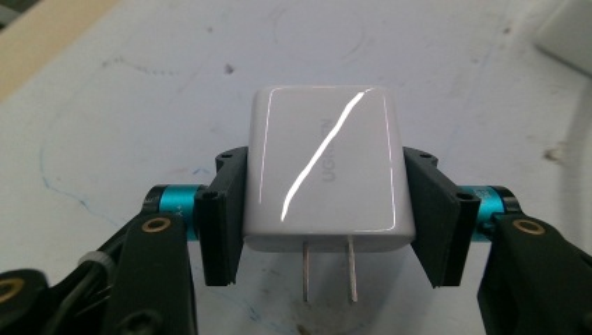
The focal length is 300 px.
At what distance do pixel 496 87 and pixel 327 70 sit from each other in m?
0.083

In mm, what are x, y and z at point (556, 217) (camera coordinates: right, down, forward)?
(104, 20, 120)

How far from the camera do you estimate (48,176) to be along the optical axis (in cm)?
13.7

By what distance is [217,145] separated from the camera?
0.459 ft

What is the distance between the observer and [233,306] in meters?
0.111

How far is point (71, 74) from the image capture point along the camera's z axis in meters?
0.162

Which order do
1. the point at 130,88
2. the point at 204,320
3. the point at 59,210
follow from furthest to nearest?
the point at 130,88
the point at 59,210
the point at 204,320

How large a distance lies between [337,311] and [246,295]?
3.4 cm

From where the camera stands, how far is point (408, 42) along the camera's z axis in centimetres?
16.2

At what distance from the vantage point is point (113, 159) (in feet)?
0.458

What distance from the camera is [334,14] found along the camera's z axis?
0.172 m

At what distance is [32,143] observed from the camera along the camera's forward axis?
0.145m

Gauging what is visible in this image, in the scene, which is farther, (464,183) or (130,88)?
(130,88)

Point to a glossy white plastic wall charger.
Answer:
(324,168)

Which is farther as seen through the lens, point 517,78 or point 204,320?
point 517,78

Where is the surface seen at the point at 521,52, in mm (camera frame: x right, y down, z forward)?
(117, -60, 156)

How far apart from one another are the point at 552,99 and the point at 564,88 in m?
0.010

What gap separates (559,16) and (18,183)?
0.262 metres
